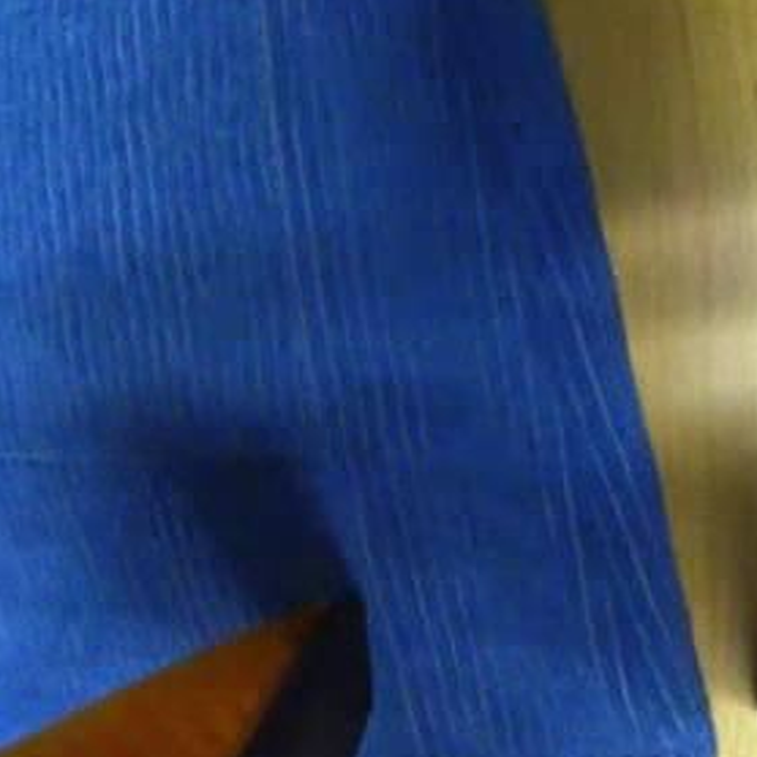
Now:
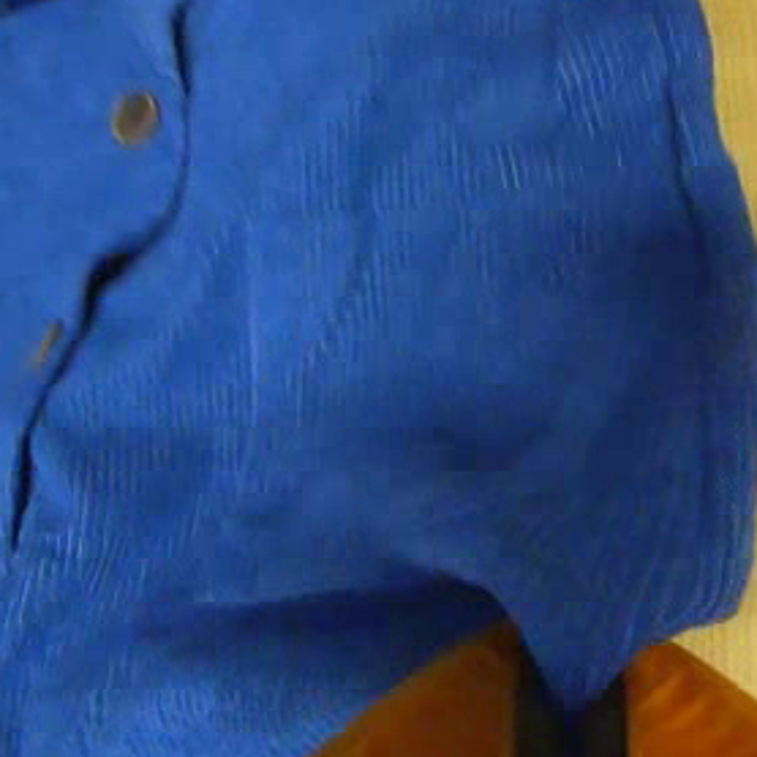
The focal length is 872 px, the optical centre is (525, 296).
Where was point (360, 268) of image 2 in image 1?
out of view
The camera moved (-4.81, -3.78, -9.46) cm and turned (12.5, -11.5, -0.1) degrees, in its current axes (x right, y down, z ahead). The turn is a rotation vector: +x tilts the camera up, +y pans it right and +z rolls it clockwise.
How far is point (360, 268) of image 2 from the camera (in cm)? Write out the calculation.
Same point in image 1: out of view, so can't triangulate
Depth by eye ≈ 27.1 cm
